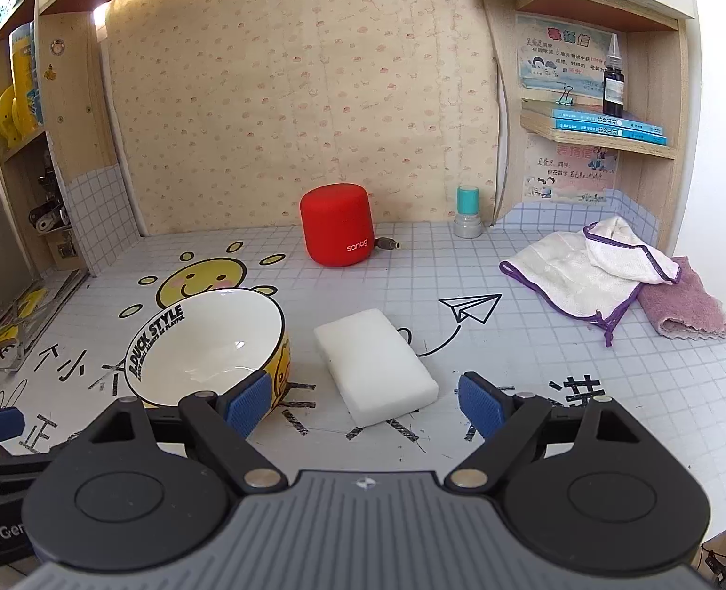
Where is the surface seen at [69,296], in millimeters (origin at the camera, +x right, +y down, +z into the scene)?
(-453, 3, 401)

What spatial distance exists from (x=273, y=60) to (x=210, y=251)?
0.280 meters

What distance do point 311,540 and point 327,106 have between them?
0.460 m

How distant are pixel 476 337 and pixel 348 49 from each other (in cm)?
36.4

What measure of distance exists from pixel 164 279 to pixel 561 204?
21.40 inches

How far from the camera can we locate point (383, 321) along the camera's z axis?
0.281 meters

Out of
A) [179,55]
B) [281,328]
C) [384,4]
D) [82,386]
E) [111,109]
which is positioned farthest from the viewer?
[111,109]

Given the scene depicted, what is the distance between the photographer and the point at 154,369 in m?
0.215

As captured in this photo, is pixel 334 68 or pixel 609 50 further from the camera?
pixel 334 68

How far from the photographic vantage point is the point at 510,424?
74 millimetres

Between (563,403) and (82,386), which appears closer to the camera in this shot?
(563,403)

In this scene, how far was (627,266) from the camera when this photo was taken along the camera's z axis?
0.280m

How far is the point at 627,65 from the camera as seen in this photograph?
0.278 metres

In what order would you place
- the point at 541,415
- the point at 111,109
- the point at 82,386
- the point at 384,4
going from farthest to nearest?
the point at 111,109 → the point at 384,4 → the point at 82,386 → the point at 541,415

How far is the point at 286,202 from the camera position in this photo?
1.643 feet

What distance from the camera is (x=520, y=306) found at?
30.8 centimetres

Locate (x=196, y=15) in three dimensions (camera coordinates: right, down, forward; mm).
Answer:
(-236, -391, 333)

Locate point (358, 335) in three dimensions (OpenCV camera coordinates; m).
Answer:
(-0.004, 0.031, 0.271)

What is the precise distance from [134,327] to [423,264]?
13.18 inches

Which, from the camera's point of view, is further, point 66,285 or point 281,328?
point 66,285

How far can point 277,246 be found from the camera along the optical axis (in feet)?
1.522

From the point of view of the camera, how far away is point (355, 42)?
350 mm

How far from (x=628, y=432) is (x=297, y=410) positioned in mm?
213
